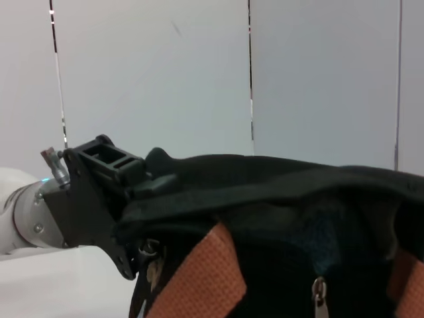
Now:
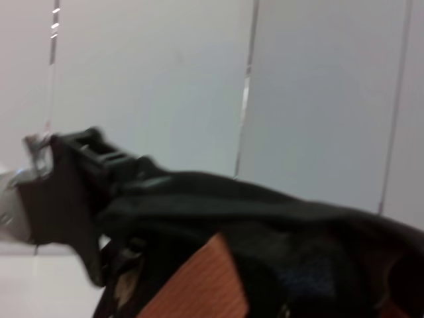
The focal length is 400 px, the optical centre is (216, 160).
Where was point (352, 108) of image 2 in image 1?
[357, 56]
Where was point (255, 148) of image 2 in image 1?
[267, 109]
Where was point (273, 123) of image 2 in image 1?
[281, 82]
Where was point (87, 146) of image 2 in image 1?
[97, 155]
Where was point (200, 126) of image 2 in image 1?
[209, 97]
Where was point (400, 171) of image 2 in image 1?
[411, 113]
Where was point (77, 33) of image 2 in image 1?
[74, 25]
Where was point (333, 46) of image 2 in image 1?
out of view
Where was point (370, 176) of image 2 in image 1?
[383, 122]
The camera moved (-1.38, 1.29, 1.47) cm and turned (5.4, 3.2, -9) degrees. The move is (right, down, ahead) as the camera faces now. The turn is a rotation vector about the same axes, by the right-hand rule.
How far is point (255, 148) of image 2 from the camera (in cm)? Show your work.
Same point in image 1: (267, 109)
Lens distortion: small
Without the rotation = (267, 109) rotated by (-5.4, -3.2, 9) degrees = (249, 154)
Disparity in x = 249 - 255 = -6 px, too small to triangulate
Depth by eye ≈ 85.4 cm
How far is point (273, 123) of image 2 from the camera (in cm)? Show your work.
Same point in image 1: (281, 82)
Lens distortion: small
Without the rotation = (281, 82) rotated by (-5.4, -3.2, 9) degrees = (266, 130)
Disparity in x = 266 - 273 = -7 px, too small to triangulate
Depth by eye ≈ 80.1 cm
